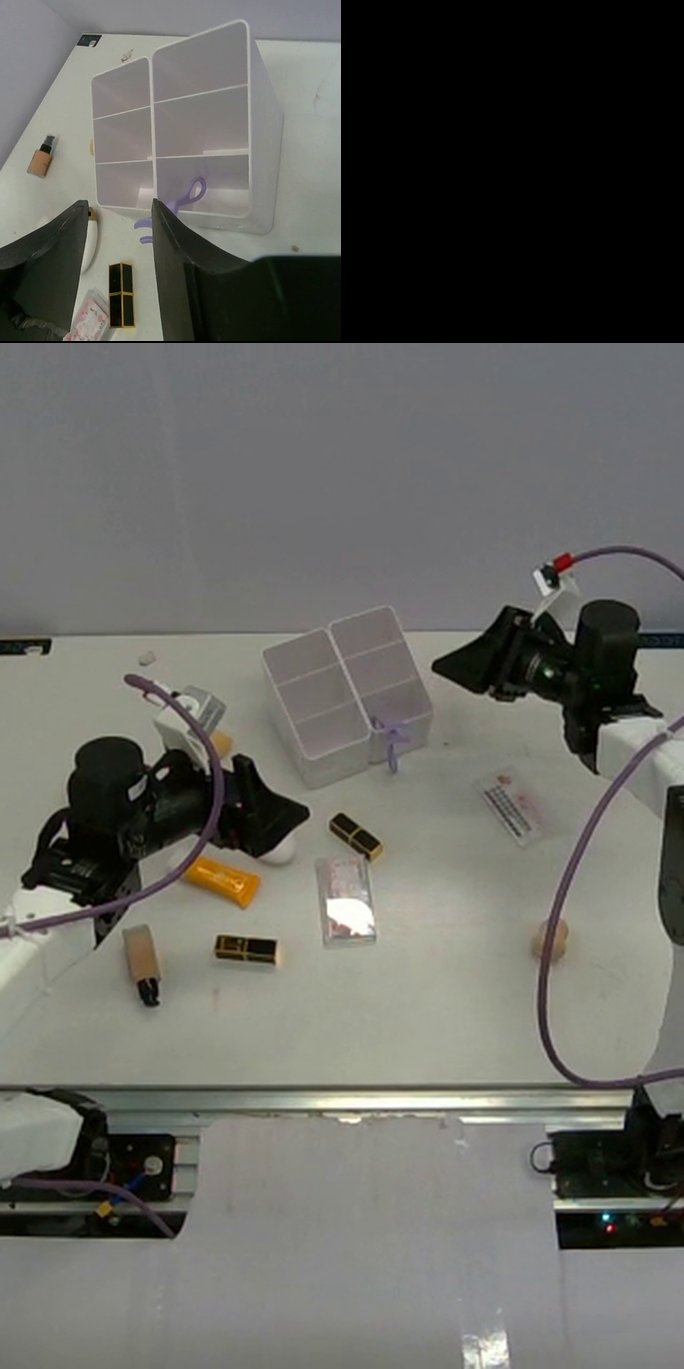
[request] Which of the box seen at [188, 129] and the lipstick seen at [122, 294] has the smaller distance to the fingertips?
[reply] the box
